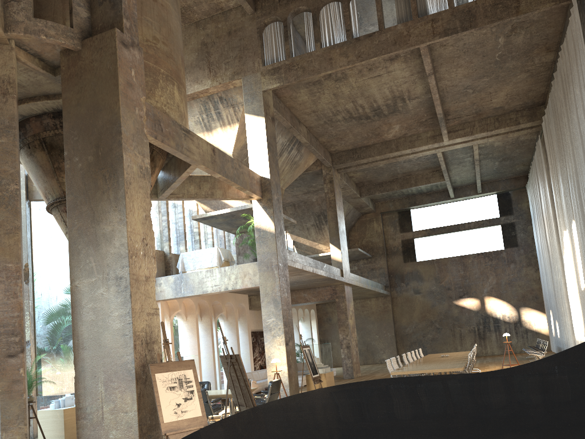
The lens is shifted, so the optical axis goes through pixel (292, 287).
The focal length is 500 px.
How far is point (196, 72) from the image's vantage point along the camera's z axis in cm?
1510

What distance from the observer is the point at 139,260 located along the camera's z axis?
723 cm

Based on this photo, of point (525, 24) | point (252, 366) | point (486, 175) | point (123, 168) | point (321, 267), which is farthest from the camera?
point (486, 175)

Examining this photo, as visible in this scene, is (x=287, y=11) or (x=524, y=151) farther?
(x=524, y=151)

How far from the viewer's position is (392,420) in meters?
0.96

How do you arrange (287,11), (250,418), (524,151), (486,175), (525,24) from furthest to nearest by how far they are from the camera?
(486,175) → (524,151) → (287,11) → (525,24) → (250,418)

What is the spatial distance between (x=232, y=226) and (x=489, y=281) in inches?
617

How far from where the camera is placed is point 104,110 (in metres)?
7.37

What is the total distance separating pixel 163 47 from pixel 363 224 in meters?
20.7

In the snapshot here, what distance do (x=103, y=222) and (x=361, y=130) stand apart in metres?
13.8

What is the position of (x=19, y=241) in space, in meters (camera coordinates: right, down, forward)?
(-3.84, -0.65, 7.06)

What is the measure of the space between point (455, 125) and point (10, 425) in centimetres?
1803

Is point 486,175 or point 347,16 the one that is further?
point 486,175

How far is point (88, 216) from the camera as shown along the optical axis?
734 centimetres

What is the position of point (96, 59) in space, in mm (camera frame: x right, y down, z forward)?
(-2921, -3405, 7494)

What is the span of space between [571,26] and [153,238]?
36.7 feet

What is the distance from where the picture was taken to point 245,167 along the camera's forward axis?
43.1ft

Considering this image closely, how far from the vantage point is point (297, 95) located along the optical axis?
15.8 m

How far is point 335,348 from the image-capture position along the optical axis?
2992 cm

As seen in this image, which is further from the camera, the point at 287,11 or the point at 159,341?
the point at 287,11

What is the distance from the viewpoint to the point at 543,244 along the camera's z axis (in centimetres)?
2245

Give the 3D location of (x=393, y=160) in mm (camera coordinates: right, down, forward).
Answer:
(4216, -5311, 20994)

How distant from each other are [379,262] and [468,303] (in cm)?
540
